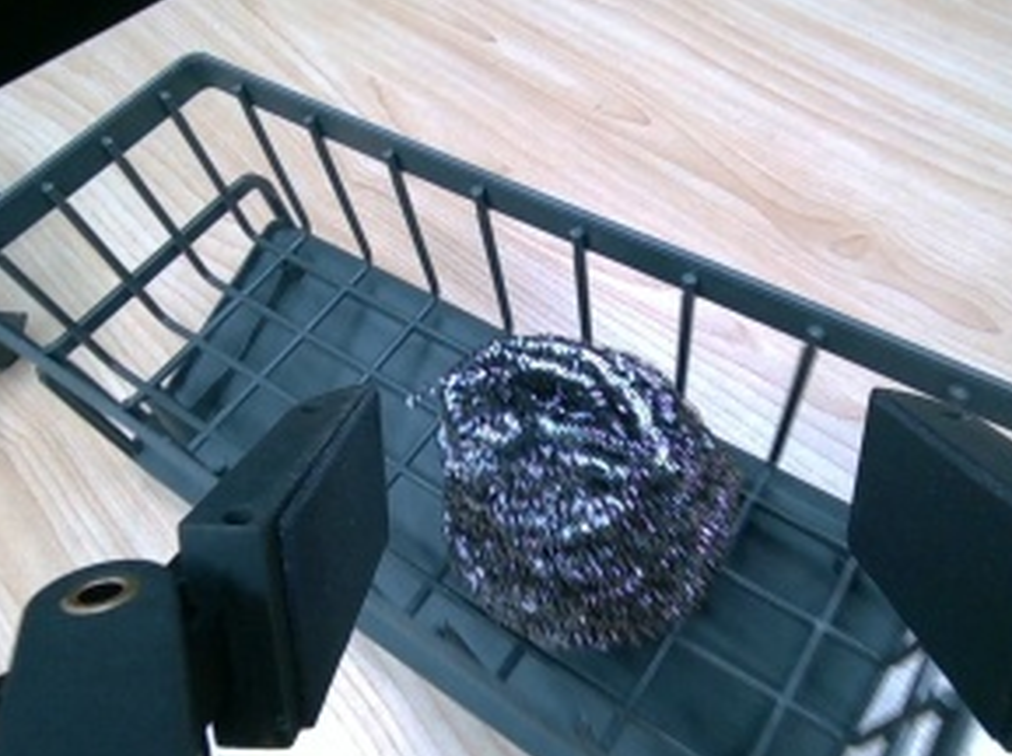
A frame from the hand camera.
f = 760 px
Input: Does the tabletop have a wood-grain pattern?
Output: Yes, a pale wood grain.
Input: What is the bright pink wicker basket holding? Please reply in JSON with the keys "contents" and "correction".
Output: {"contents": "a shiny metal scourer", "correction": "The basket is not pink wicker; it is a dark, greenish-black wire basket."}
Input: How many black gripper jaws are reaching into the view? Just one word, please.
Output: Two
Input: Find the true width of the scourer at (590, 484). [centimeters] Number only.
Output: 5.7
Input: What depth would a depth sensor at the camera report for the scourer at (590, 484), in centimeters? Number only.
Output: 13.2
